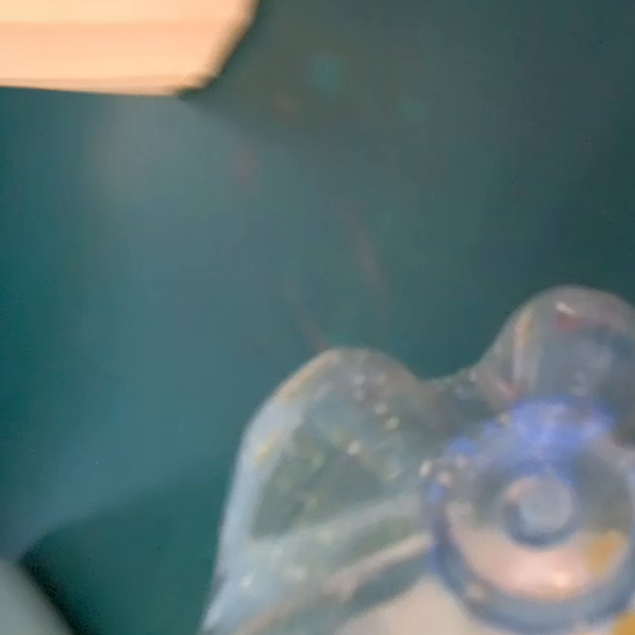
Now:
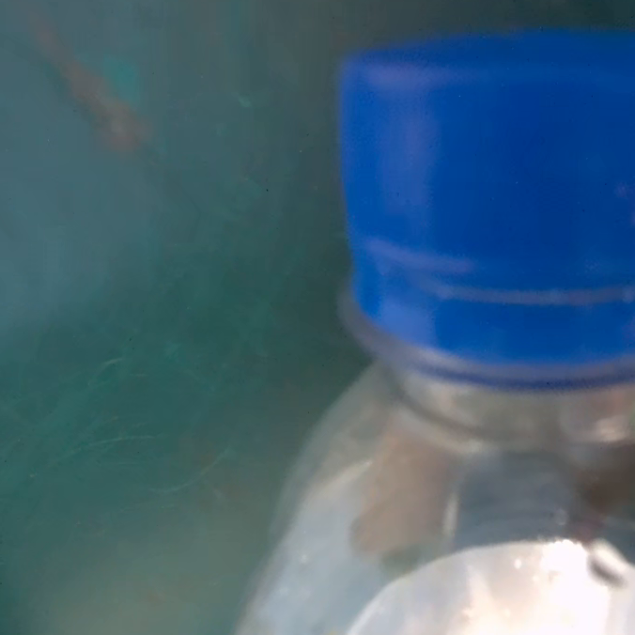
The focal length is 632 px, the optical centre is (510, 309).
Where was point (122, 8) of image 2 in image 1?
[335, 326]
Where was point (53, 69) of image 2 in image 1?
[296, 344]
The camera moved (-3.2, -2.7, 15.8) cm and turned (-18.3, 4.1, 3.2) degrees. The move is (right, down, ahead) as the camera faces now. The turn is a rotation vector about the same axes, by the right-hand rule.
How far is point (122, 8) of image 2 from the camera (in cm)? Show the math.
Same point in image 1: (335, 326)
Lens distortion: small, but non-square pixels can throw off triangulation
Depth by eye ~ 11.5 cm
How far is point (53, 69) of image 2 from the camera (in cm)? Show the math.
Same point in image 1: (296, 344)
Lens distortion: small, but non-square pixels can throw off triangulation
Depth by eye ~ 12.9 cm
